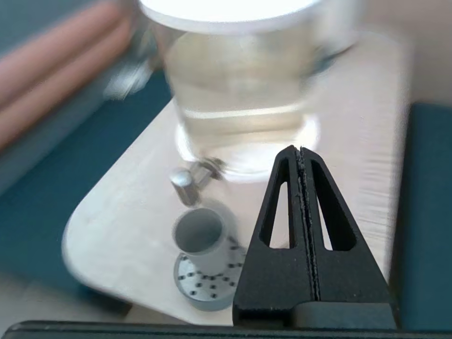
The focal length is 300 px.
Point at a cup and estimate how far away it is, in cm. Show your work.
Pixel: (200, 231)
Edges: (188, 257), (224, 222)
Span in the image = √((224 − 188)² + (257 − 222)²) = 50 px
Actual span ≈ 7.0 cm
Distance = focal length × actual span ÷ span in the image = 300 × 7.0 ÷ 50 = 42.0 cm
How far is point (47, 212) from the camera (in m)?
1.013
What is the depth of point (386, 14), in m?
1.183
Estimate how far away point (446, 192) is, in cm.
102.0
